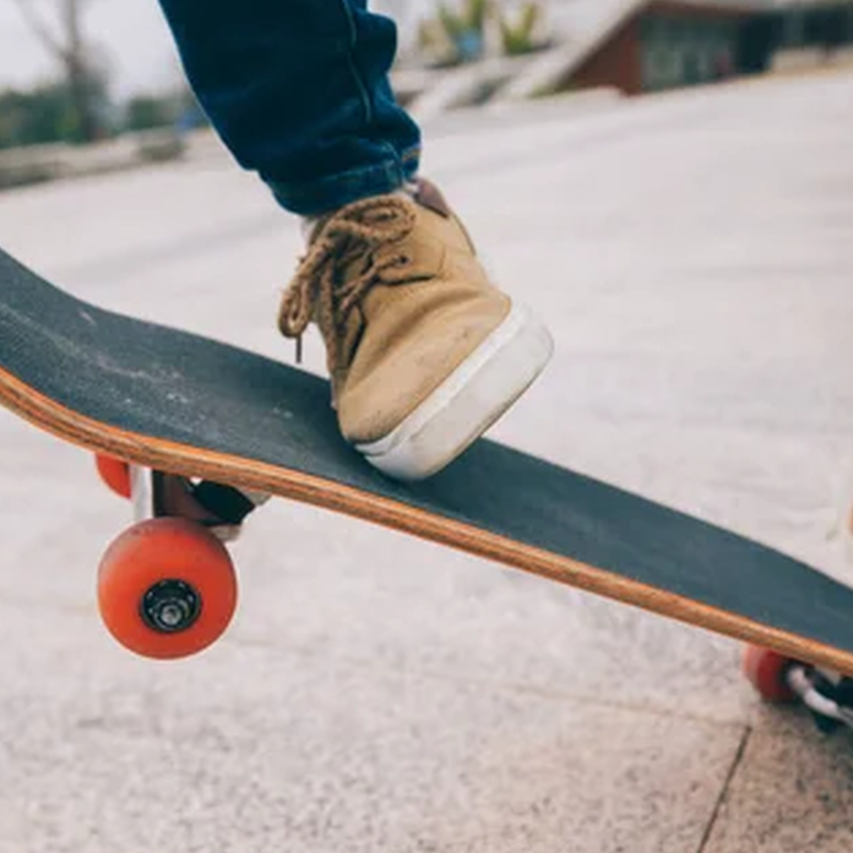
The picture puts the jeans cuff at (346, 186) at a depth of 73.8 cm.
Looking through the camera, the skateboard at (465, 512) is about 68.3 cm away.
The surface at (476, 718) lies at roughly 88.2 cm from the camera.
